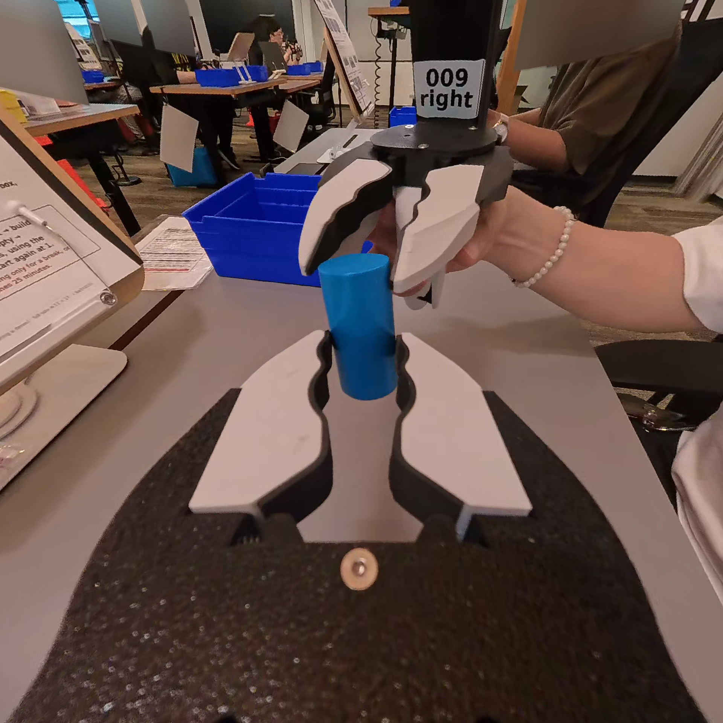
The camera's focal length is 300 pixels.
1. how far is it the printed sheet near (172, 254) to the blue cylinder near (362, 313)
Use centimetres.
58.6
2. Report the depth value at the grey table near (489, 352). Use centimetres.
37.3
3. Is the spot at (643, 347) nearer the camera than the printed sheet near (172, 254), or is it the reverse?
spot at (643, 347)
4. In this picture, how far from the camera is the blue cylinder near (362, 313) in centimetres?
11.8
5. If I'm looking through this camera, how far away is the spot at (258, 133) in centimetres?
354.4
